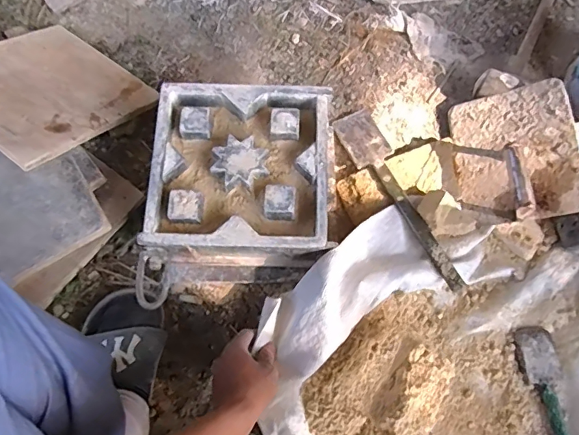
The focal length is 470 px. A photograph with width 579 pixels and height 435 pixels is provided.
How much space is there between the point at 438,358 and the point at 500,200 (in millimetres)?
281

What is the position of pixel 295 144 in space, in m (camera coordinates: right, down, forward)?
(0.008, -0.100, 0.642)

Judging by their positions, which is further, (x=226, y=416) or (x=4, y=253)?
(x=4, y=253)

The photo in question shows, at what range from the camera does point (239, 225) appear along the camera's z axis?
0.580 meters

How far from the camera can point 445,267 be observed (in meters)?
0.639

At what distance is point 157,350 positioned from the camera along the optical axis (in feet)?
2.085

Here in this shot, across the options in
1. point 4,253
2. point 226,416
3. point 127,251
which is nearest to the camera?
point 226,416

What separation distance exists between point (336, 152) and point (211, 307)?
1.028 ft

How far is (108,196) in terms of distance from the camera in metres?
0.712

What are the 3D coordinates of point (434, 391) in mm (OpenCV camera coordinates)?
(164, 196, 528)

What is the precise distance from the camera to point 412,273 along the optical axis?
2.064 feet

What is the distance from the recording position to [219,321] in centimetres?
68.0

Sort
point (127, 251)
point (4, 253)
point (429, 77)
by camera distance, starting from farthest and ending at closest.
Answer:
point (429, 77), point (127, 251), point (4, 253)

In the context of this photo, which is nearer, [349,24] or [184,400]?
[184,400]

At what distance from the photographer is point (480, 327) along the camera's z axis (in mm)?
662

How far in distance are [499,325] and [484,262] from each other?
0.093 meters

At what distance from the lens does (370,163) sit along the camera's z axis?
724mm

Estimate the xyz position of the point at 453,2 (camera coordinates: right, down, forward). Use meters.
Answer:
(0.297, -0.390, 0.848)

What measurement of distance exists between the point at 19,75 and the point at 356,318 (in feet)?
2.016

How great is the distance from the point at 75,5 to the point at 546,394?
3.254 feet

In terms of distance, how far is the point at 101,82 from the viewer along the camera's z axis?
753 millimetres

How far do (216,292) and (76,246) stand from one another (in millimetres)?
204

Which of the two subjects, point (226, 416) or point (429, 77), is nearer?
point (226, 416)
